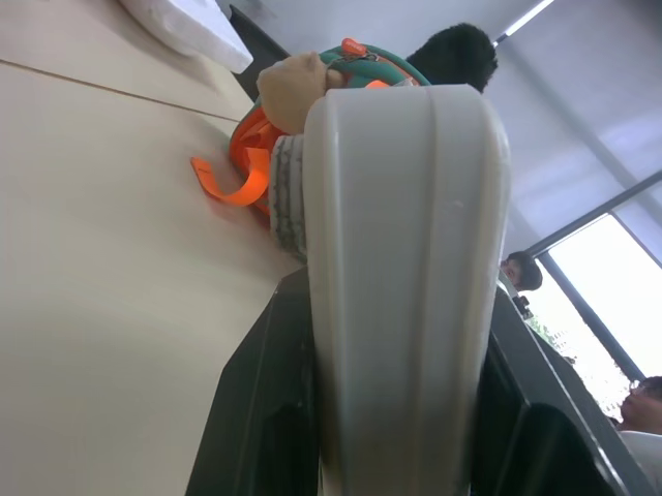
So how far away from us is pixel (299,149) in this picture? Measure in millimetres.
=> Depth: 64 millimeters.
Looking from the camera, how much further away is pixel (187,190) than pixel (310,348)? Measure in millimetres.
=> 237 millimeters farther.
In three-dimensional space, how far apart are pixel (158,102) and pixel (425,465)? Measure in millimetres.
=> Estimated: 353 millimeters.
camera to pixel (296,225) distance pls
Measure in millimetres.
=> About 63 millimeters from the camera.
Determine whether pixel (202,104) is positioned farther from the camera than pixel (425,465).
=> yep
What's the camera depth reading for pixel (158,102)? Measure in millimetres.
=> 336 millimeters or so.
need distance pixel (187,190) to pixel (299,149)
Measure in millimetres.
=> It comes to 256 millimeters.
